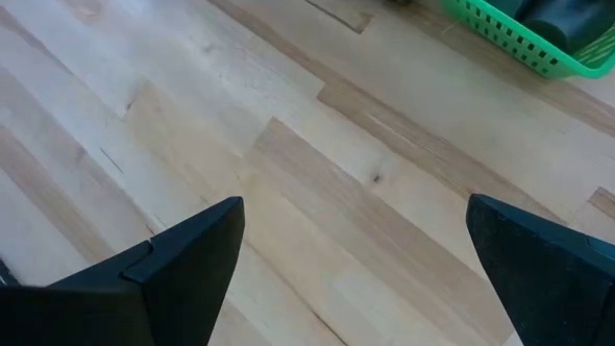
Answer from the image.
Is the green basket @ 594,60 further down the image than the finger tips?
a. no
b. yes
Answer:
a
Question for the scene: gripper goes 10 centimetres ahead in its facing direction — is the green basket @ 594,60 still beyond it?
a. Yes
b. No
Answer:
b
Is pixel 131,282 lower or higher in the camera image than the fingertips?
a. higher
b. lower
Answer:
b
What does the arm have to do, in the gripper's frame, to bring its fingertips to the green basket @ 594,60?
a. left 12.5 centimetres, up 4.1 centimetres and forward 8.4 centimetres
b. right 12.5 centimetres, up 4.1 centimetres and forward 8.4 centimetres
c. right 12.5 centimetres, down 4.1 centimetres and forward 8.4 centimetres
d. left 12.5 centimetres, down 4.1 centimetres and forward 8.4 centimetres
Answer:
b
